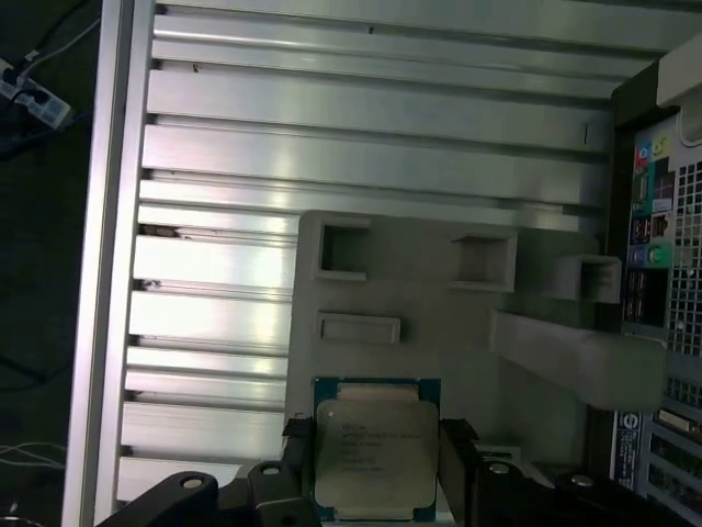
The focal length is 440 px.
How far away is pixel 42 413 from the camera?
1.107 meters

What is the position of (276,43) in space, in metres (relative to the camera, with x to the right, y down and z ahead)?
(-0.053, -0.162, 0.310)

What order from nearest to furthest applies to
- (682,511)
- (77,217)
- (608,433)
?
(682,511), (608,433), (77,217)

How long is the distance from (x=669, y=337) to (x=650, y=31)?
22.7 centimetres

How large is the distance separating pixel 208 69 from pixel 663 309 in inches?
13.44

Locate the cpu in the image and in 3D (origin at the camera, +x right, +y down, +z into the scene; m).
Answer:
[375,456], at (0.008, 0.063, 0.145)

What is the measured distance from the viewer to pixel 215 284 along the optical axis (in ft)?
1.016

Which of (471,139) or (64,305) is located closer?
(471,139)

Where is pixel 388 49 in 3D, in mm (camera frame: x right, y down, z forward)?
(28, -159, 313)

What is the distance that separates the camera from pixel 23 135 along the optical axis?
41.81 inches

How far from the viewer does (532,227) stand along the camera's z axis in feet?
1.019

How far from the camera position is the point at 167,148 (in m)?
0.308

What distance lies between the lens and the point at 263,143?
0.310m

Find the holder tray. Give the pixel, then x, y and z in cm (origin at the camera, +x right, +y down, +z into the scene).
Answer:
(427, 320), at (5.4, 3.6, 30.7)

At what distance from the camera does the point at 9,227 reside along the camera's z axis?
3.593ft

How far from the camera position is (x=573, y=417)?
12.18 inches

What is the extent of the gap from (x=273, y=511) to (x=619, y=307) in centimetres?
29.4

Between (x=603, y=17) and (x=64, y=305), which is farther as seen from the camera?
(x=64, y=305)

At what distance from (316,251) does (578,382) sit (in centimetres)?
15.6
